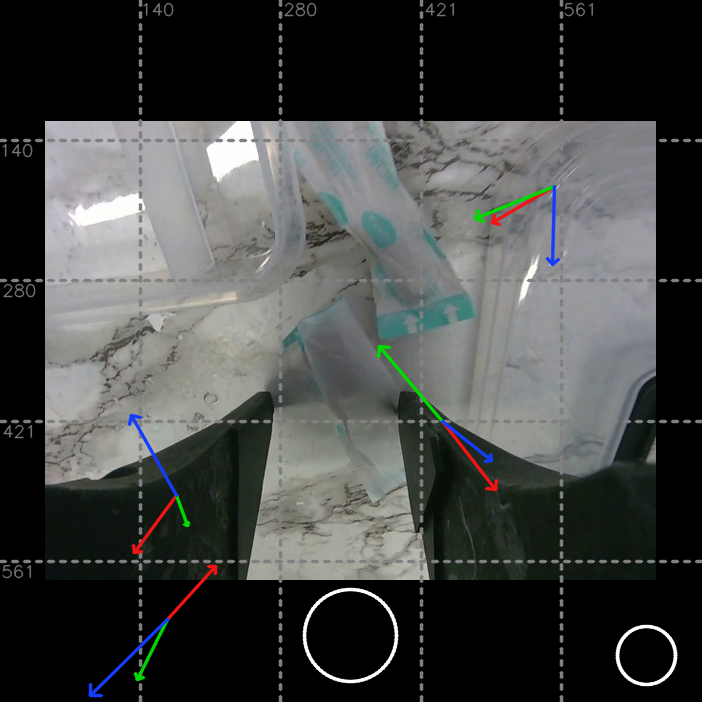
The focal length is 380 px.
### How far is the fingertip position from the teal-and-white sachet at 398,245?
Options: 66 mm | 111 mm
66 mm

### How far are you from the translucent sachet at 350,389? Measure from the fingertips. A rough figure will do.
8 mm.

